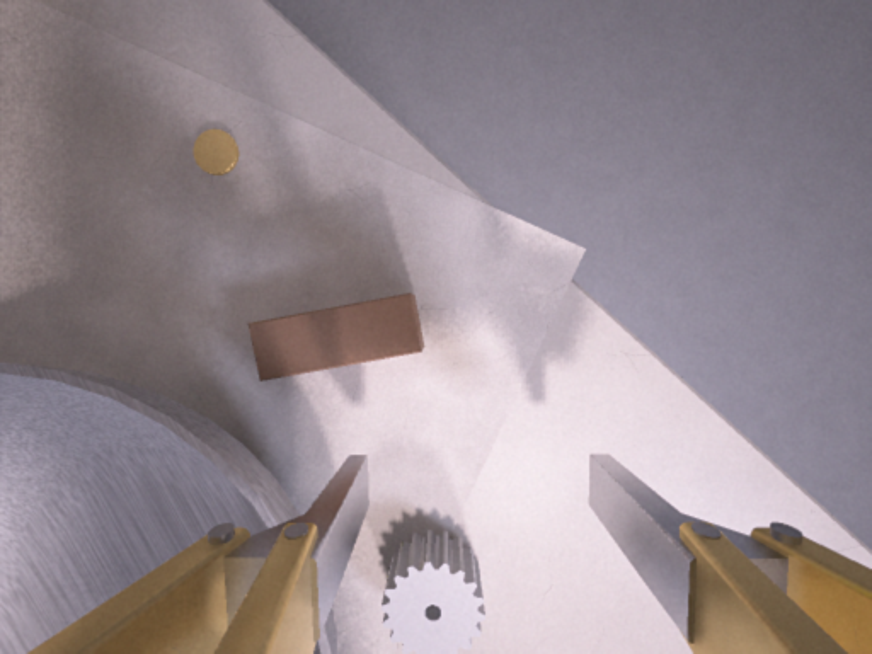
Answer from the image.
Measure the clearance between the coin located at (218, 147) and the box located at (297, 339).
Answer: about 0.066 metres
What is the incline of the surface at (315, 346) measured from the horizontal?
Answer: about 0°
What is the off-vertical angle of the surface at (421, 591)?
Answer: about 90°
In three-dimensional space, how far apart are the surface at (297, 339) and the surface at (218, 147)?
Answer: about 0.091 metres
